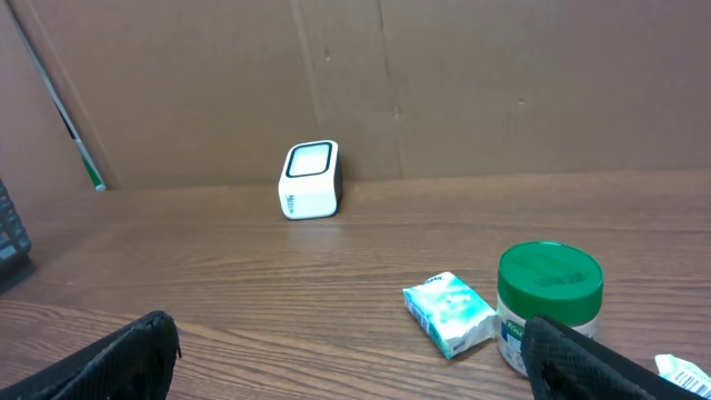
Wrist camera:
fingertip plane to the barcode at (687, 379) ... 8 cm
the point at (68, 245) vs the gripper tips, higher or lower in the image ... higher
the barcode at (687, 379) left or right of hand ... right
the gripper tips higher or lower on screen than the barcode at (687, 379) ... higher
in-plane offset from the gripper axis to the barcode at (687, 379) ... 20 cm to the right, then 11 cm down
